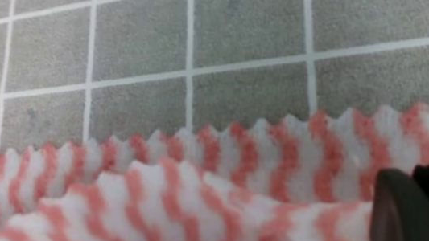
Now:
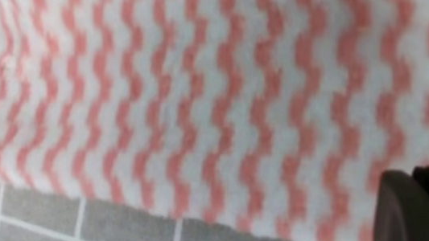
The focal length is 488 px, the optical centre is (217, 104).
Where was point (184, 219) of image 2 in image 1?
out of view
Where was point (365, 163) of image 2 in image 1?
out of view
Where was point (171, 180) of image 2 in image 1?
out of view
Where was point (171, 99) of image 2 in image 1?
out of view
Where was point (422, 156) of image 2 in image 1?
out of view
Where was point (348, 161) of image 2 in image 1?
out of view
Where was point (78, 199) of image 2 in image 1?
out of view
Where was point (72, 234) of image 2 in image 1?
out of view
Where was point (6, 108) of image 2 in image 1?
out of view
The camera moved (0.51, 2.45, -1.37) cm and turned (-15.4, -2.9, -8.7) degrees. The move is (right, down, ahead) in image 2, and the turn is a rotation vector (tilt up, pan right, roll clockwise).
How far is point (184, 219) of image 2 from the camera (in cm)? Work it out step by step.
In image 1: out of view, so can't triangulate
Estimated depth ≈ 19.6 cm
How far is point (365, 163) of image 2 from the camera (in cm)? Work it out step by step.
In image 1: out of view, so can't triangulate
Estimated depth ≈ 17.0 cm
